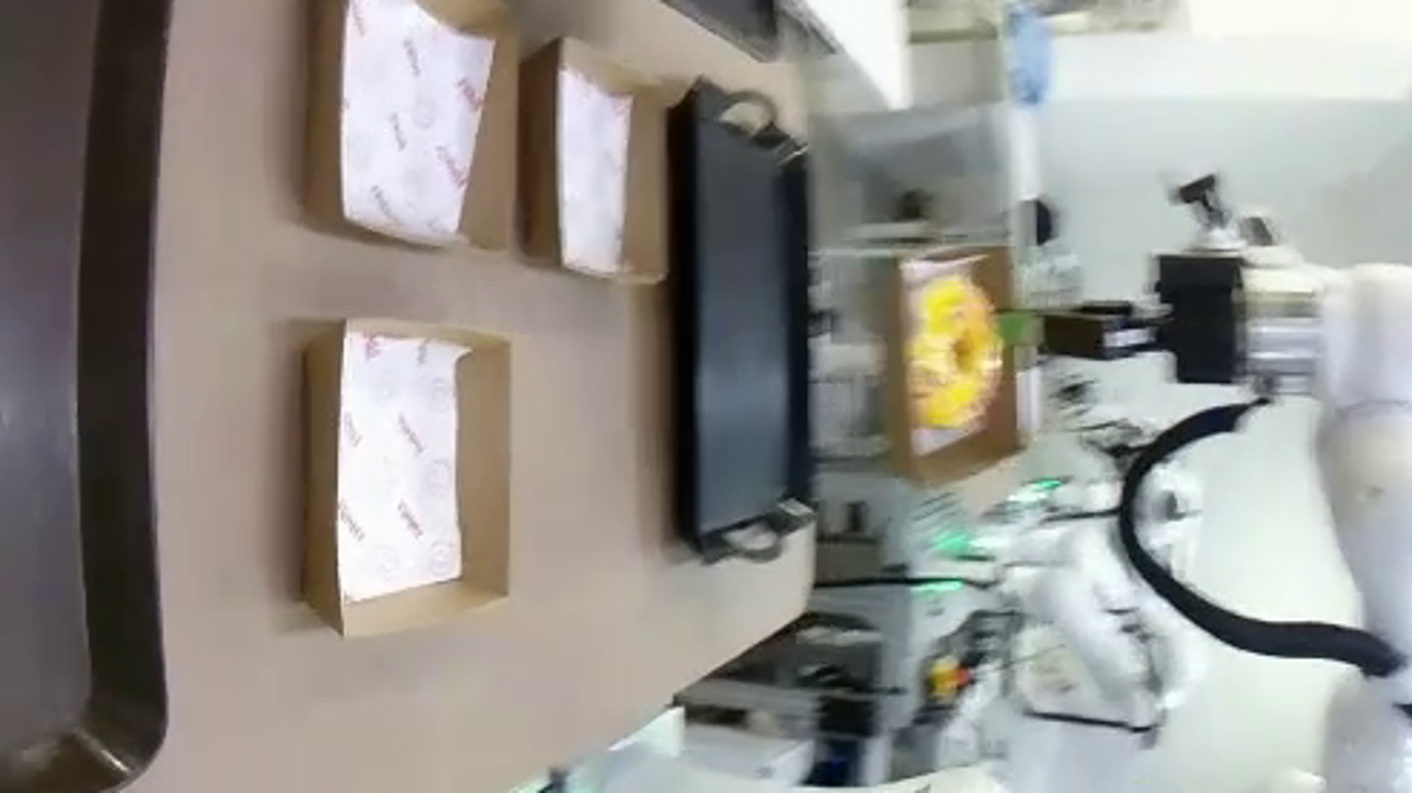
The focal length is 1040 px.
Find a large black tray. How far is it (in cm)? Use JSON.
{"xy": [734, 167], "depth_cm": 88.6}
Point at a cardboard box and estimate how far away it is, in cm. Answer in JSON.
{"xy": [488, 224], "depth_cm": 54.4}
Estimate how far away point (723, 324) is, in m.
0.862
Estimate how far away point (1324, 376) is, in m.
0.545
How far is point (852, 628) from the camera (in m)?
2.486
